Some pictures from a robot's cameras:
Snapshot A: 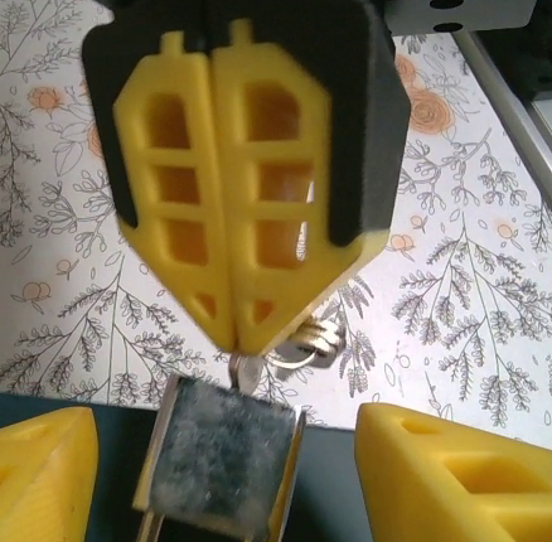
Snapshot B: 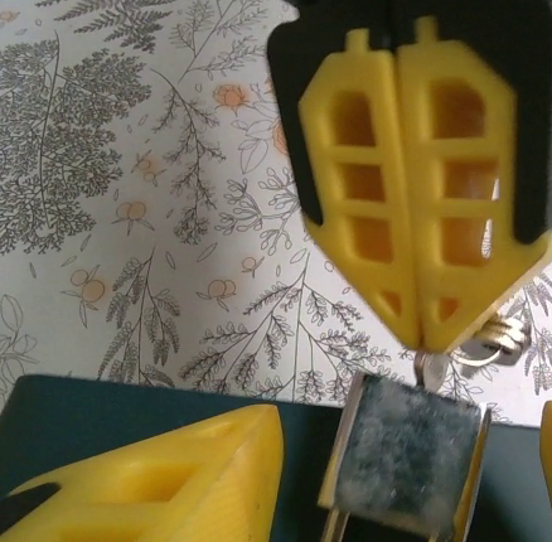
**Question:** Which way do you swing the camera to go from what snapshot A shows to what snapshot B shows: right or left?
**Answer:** left

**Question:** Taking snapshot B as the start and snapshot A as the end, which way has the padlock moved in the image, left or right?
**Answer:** left

